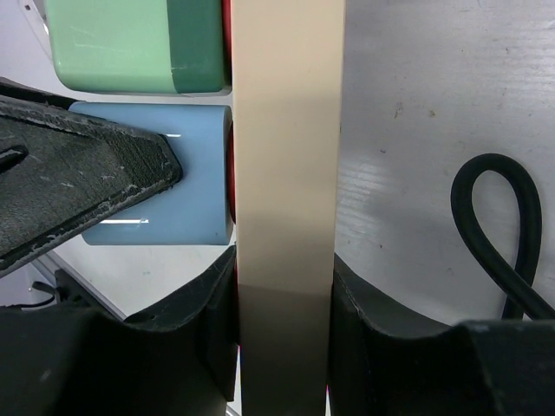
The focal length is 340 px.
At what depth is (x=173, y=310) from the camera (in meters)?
0.079

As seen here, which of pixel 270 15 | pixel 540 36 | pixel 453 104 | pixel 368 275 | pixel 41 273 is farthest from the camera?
pixel 41 273

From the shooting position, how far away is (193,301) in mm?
86

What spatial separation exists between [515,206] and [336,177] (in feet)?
0.284

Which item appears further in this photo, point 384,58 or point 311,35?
point 384,58

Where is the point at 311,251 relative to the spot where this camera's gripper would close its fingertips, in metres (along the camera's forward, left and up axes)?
(-0.049, -0.009, 0.007)

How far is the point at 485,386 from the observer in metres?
0.033

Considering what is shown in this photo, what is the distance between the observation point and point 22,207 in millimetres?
83

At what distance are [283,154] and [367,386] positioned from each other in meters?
0.060

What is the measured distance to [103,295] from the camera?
17.59 inches

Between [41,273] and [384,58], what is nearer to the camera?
[384,58]

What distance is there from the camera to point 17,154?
83 mm

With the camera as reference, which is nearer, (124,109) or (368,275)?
(124,109)

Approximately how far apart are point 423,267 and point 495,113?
0.243 feet

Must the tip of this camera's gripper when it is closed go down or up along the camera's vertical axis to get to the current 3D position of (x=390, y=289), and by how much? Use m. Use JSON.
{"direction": "down", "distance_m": 0.021}

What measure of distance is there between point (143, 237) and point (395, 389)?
0.079 m

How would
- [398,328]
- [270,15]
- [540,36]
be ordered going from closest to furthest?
[398,328]
[270,15]
[540,36]

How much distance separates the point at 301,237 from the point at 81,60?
3.18 inches

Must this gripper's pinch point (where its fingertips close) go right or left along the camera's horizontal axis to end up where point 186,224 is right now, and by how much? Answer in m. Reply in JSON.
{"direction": "left", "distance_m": 0.028}

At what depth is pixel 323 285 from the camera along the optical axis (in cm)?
10.3

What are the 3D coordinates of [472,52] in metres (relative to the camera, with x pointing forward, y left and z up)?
(0.133, -0.074, 0.063)

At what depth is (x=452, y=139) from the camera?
0.472 feet

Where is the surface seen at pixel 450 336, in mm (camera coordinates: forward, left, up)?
(40, -19, -14)

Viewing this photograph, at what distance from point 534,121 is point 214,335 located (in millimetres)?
134

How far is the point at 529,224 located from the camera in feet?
0.426

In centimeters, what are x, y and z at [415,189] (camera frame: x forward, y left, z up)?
(15.8, -6.1, 1.1)

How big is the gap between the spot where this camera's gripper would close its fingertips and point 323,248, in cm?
5.1
